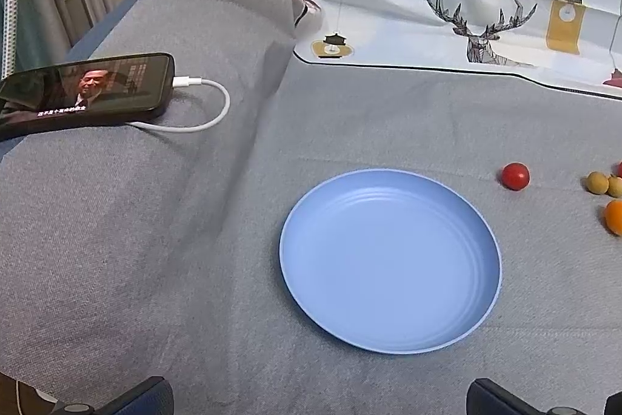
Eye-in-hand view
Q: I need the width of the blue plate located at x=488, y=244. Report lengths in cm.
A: I'd say 19.3 centimetres.
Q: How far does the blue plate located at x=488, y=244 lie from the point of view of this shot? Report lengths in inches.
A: The depth is 15.3 inches.
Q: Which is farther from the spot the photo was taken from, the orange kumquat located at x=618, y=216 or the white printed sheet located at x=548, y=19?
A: The more distant is the white printed sheet.
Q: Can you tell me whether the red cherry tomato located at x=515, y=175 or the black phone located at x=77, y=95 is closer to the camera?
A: I'd say the black phone.
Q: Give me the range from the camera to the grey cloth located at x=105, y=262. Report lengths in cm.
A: Looks like 24.8 centimetres.
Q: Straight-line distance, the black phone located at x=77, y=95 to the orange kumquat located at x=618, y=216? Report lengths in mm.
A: It's about 526 millimetres.
